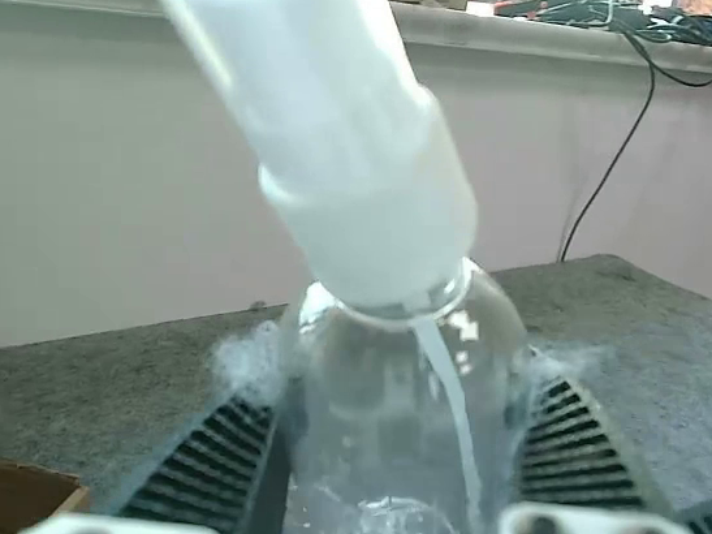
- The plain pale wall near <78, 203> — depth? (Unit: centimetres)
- about 41.4 cm
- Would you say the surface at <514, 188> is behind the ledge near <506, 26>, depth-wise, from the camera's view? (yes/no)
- yes
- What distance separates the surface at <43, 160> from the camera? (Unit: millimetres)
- about 392 mm
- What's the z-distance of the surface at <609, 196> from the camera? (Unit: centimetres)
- about 68.8 cm
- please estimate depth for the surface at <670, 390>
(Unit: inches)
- about 17.2 in
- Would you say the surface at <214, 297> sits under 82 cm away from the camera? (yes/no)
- yes
